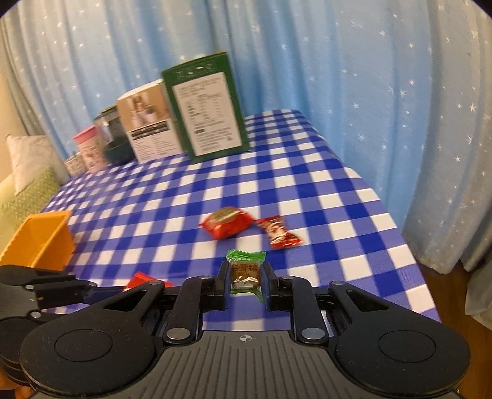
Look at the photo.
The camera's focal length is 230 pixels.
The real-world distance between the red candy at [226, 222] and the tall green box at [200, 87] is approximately 10.3 in.
